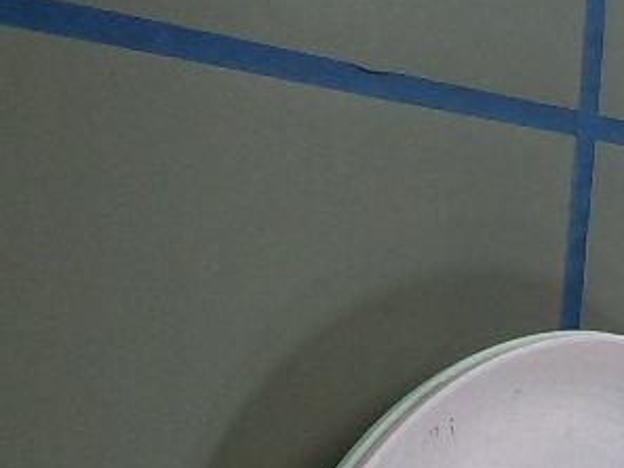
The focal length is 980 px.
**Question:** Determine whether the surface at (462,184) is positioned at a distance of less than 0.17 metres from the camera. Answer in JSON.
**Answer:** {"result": false}

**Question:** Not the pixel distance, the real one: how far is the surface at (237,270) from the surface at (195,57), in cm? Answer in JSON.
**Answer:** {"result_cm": 7}

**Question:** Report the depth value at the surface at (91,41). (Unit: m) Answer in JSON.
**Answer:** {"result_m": 0.30}

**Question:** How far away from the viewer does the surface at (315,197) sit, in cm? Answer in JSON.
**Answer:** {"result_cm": 33}

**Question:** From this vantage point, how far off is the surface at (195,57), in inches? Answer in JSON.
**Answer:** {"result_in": 12}

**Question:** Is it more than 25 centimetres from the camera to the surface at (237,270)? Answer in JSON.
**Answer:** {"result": true}

